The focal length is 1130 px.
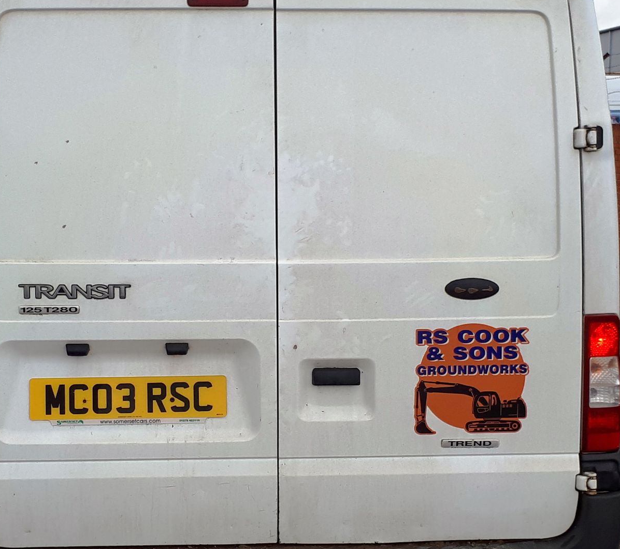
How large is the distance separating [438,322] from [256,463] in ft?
2.25

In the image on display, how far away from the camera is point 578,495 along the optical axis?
136 inches

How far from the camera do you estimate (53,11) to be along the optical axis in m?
3.25

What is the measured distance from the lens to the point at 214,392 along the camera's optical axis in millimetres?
3358

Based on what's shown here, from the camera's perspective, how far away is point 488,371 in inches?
134

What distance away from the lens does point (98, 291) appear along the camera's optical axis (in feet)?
10.7

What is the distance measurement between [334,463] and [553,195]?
1.03 m

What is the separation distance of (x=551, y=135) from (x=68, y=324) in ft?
5.00

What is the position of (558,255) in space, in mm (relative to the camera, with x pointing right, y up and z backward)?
(736, 56, -3384)

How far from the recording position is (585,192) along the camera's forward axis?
3368 mm

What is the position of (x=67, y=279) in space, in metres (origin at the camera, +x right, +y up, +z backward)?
(-0.71, -0.01, -3.25)

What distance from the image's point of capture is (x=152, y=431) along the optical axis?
3.35 meters

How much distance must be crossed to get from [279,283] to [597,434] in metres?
1.08

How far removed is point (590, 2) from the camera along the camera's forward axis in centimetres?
342

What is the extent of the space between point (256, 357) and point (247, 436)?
0.79ft

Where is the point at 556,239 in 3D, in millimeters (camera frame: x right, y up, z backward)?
(731, 104, -3383)

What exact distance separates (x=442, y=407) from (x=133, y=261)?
1.02 meters

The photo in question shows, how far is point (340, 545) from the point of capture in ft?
11.3
